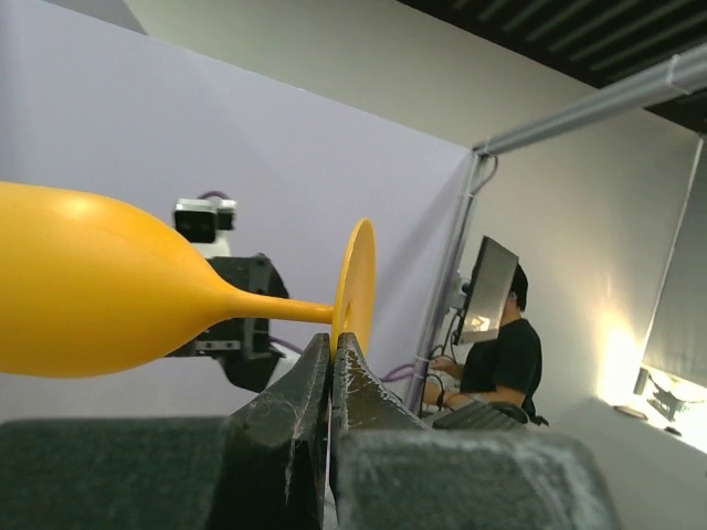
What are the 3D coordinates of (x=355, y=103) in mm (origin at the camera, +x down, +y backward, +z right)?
(-846, -2188, -20)

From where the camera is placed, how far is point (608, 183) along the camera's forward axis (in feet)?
8.265

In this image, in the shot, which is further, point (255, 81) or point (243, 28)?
point (243, 28)

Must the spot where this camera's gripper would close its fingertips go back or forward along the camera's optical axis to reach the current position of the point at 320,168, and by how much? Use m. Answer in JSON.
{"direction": "forward", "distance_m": 0.711}

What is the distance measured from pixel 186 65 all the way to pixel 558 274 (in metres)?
2.308

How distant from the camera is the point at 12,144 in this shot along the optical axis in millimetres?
754

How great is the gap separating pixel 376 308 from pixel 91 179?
1.963ft

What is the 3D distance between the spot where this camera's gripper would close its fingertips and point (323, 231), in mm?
735

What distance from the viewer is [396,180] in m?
0.892

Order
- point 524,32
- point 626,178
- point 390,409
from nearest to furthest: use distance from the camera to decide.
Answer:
point 390,409, point 524,32, point 626,178

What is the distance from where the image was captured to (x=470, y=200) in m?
0.901

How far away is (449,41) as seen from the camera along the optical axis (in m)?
2.271

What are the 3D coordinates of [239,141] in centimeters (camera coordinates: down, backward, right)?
(-24.4, -82.3, -23.0)

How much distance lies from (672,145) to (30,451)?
3.289m

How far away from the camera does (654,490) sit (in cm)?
231.3

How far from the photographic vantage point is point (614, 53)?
2.150 m

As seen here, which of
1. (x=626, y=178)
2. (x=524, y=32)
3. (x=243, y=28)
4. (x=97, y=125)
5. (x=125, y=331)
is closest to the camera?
(x=125, y=331)

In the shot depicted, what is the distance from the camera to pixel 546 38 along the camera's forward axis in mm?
2209

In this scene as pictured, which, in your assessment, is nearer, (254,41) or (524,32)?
(254,41)

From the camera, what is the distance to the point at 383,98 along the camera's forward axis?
2.219 metres

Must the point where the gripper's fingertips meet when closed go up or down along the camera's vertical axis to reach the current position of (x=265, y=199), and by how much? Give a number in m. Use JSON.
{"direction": "up", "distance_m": 0.161}

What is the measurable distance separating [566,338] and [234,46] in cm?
241.5

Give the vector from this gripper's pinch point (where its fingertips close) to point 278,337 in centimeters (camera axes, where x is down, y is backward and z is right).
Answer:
(11.5, -73.0, -15.6)

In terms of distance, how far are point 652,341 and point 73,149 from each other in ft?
10.242

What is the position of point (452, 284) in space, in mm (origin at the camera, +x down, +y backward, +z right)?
(33, -906, 196)

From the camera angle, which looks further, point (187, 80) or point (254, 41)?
point (254, 41)

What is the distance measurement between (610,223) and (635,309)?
575mm
